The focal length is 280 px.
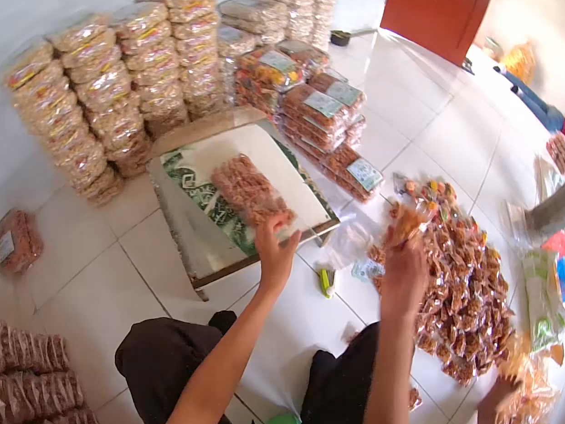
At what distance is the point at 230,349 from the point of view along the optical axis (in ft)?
1.075

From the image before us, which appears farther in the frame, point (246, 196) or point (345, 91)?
point (345, 91)

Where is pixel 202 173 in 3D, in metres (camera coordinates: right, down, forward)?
(-0.208, -0.105, 0.719)

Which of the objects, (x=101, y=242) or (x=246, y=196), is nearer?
(x=246, y=196)

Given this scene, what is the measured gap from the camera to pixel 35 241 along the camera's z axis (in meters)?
0.697

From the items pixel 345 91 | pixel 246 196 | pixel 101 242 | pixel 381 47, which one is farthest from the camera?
pixel 381 47

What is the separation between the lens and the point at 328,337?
71.7 centimetres

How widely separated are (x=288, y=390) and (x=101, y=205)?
0.837 meters

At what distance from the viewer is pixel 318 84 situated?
937 mm

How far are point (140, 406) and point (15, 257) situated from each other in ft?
2.666

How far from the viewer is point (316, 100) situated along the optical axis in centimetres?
83.0

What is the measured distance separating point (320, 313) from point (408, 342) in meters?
0.454

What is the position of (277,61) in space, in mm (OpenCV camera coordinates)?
(1, -506, 845)

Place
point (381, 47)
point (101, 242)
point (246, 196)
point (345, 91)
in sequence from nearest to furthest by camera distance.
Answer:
point (246, 196) < point (101, 242) < point (345, 91) < point (381, 47)

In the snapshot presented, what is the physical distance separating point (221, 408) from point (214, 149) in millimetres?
640

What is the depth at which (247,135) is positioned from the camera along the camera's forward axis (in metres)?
0.790

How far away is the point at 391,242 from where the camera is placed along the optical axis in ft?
1.218

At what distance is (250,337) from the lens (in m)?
0.351

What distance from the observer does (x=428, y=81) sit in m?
1.519

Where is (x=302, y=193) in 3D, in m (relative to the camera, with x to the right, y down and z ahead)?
(0.051, -0.048, 0.722)

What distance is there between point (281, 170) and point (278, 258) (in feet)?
1.175

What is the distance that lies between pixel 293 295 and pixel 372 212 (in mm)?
396

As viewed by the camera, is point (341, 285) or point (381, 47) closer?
point (341, 285)
